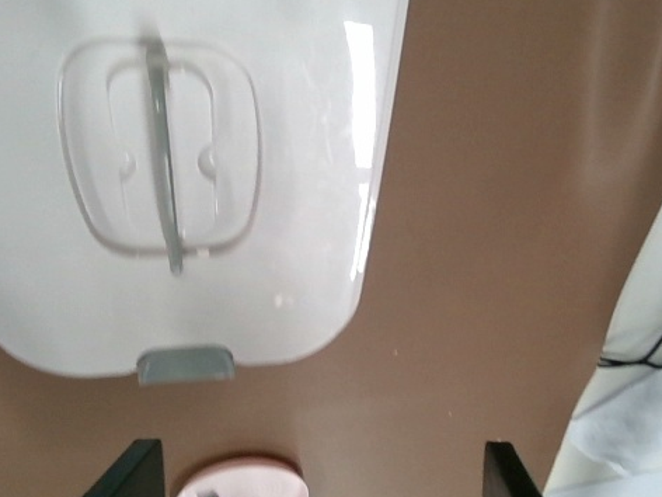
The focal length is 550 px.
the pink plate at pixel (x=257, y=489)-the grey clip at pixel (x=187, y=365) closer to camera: the grey clip
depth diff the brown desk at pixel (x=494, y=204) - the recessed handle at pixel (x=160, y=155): 248 mm
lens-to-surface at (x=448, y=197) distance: 521 mm
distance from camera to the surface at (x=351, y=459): 757 mm
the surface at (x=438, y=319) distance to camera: 618 mm
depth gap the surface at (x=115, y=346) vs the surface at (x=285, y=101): 75 mm
